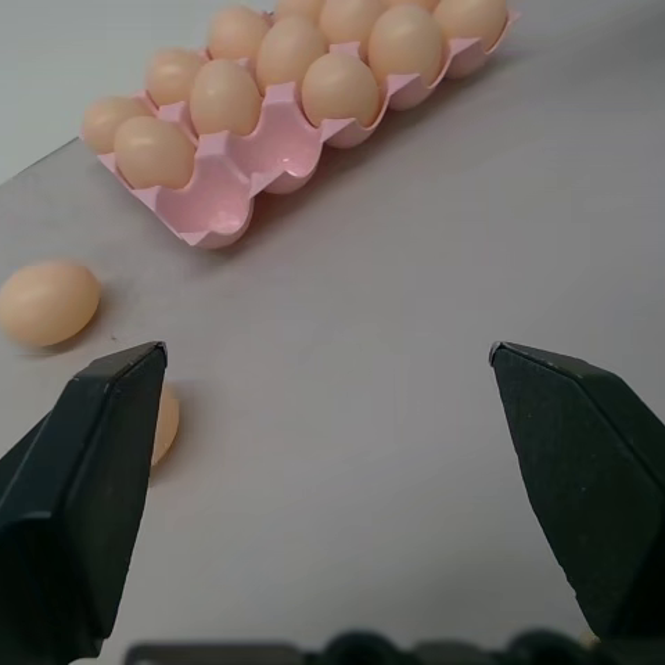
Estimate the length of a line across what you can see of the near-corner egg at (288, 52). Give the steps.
Real span ≈ 4.5 cm
Edge pixels: (259, 88), (312, 23)
Span in the image = √((312 − 259)² + (88 − 23)²) = 84 px
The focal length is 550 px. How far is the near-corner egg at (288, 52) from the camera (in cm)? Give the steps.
Distance = focal length × real span / span in the image = 550 × 4.5 / 84 = 29.5 cm
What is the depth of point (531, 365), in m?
0.088
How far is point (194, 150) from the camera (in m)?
0.284
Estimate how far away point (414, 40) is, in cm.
27.6
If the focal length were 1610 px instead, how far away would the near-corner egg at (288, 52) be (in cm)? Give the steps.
Distance = focal length × real span / span in the image = 1610 × 4.5 / 84 = 86.2 cm
